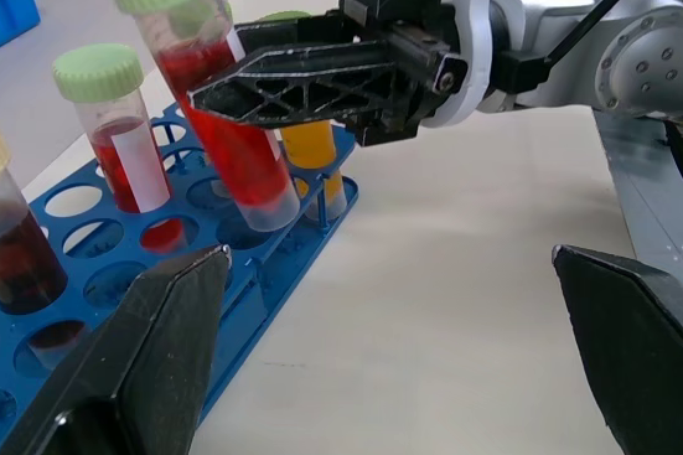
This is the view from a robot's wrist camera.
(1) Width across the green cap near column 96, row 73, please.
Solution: 3.4 centimetres
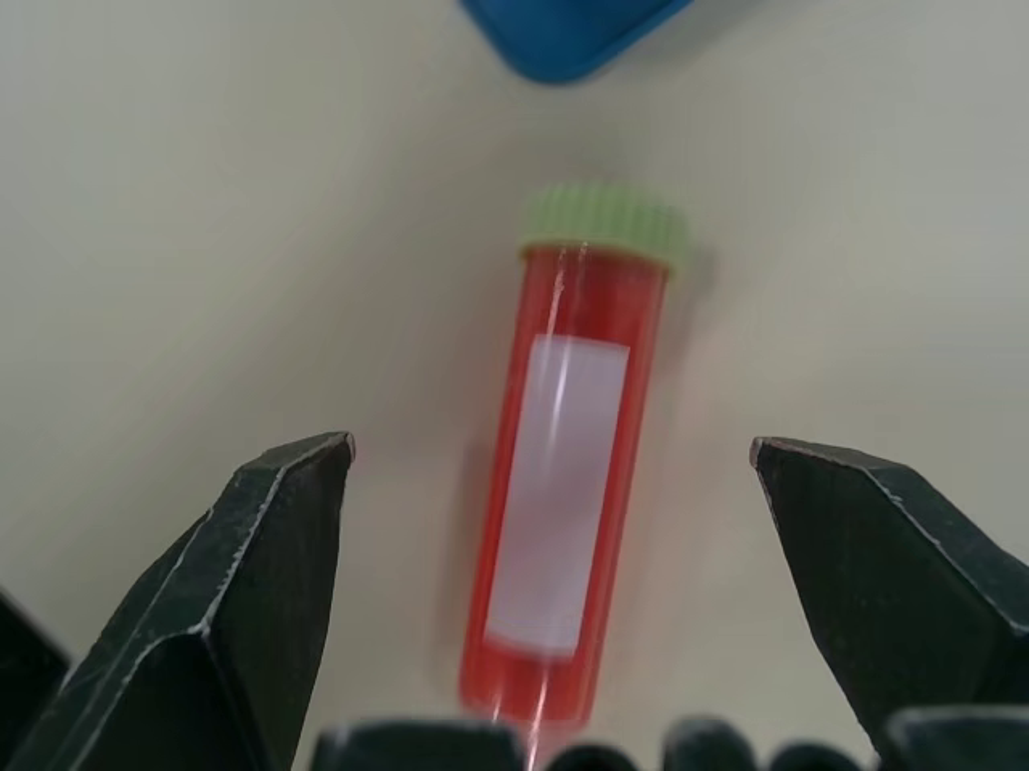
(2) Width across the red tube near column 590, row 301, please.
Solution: 2.7 centimetres
